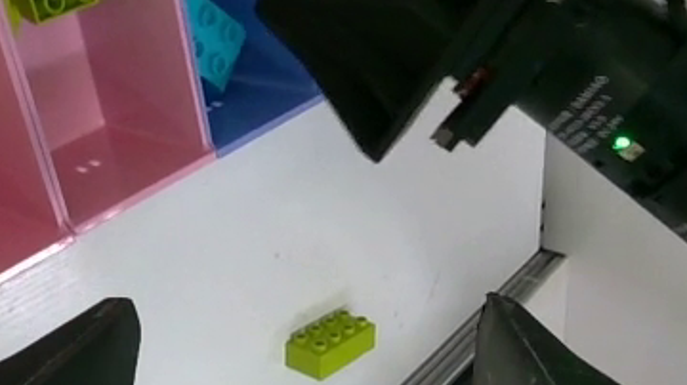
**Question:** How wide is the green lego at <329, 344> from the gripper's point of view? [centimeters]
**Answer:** roughly 3.8 centimeters

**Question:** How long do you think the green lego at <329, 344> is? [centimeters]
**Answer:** roughly 6.9 centimeters

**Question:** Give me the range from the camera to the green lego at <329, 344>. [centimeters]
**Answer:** roughly 51.3 centimeters

